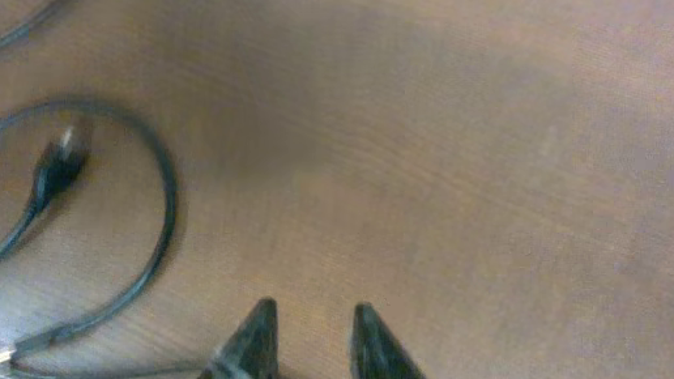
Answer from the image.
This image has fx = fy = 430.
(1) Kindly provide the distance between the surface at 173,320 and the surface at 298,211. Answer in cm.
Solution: 9.2 cm
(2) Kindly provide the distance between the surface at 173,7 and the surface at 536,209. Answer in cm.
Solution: 28.1 cm
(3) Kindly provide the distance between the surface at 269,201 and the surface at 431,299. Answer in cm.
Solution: 10.7 cm
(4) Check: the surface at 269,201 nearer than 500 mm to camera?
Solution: yes
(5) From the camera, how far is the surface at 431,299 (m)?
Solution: 0.233 m
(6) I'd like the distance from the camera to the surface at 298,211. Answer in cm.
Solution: 25.0 cm
